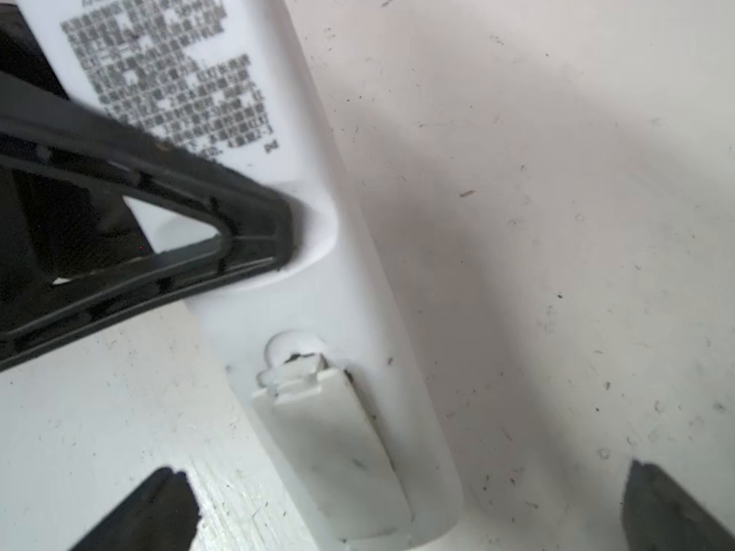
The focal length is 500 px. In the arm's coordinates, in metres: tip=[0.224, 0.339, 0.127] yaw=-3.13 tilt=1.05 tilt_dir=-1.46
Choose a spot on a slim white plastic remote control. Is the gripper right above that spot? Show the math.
Slim white plastic remote control: pixel (195, 28)
Spot straight below the gripper: (435, 508)
Error right in the picture ~ -0.032 m
Error up in the picture ~ 0.069 m
Picture right, in the arm's axes = (cos(yaw), sin(yaw)) = (cos(-3.13), sin(-3.13)) = (-1.000, -0.012)
Picture up, in the arm's axes = (-sin(yaw), cos(yaw)) = (0.012, -1.000)
Move = error right * picture right + error up * picture up = -0.032 * (-1.000, -0.012) + 0.069 * (0.012, -1.000) = (0.033, -0.069) m
Goal = tip + move = (0.224, 0.339) + (0.033, -0.069) = (0.257, 0.270) m
Length of the move = sqrt(0.033**2 + (-0.069)**2) = 0.076 m
Lined up (within 0.02 m)? 0.076 >= 0.02, so no
